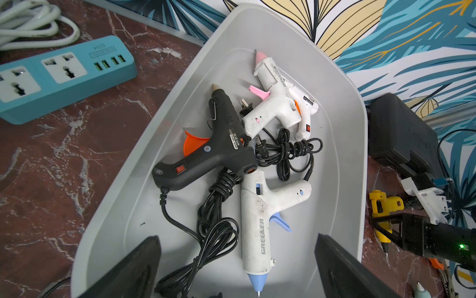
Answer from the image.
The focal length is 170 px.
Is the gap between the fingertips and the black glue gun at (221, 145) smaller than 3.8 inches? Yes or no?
no
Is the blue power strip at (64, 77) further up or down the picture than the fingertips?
up
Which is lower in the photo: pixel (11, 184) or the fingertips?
the fingertips
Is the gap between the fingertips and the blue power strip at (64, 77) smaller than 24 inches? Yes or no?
yes
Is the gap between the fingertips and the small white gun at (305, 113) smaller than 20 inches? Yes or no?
yes
